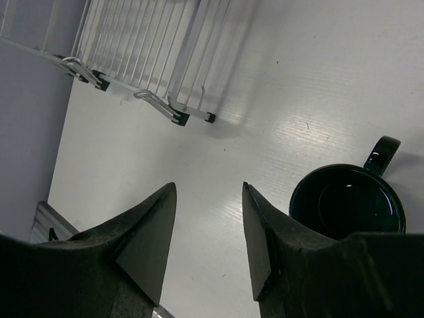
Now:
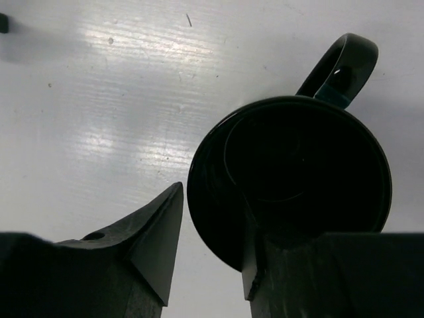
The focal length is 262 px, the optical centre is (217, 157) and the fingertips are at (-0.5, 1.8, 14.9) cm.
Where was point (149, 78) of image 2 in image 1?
[279, 153]
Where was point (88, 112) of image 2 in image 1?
[241, 167]
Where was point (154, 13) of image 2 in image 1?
[288, 120]
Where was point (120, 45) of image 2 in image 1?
[266, 134]
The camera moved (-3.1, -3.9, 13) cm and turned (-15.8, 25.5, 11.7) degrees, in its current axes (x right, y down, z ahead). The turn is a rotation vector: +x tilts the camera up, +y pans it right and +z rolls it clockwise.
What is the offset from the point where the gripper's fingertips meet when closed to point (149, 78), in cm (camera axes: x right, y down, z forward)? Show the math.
Match in image 1: (279, 153)
Lens distortion: small
Corrected for the turn = (279, 153) rotated by (15.8, -25.5, -11.7) degrees = (150, 77)
Disparity in x = 150 - 149 = 1 px, too small to triangulate
Depth ≈ 19.4 cm
Right of the camera = (x - centre x) * depth / focal length = (149 - 217) * 19.4 / 262 = -5.0 cm
Down from the camera = (y - centre y) * depth / focal length = (78 - 157) * 19.4 / 262 = -5.8 cm
Offset = (right, down, depth) - fingertips = (-5.0, -5.8, 19.4) - (-0.5, 1.8, 14.9) = (-4.5, -7.6, 4.5) cm
Between the fingers? no
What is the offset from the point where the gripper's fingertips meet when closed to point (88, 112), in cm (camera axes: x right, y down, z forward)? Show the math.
Match in image 1: (241, 167)
Lens distortion: small, but the point shifts too little to triangulate reliably
Depth ≈ 20.7 cm
Right of the camera = (x - centre x) * depth / focal length = (88 - 217) * 20.7 / 262 = -10.2 cm
Down from the camera = (y - centre y) * depth / focal length = (112 - 157) * 20.7 / 262 = -3.6 cm
Offset = (right, down, depth) - fingertips = (-10.2, -3.6, 20.7) - (-0.5, 1.8, 14.9) = (-9.7, -5.4, 5.8) cm
Between the fingers? no
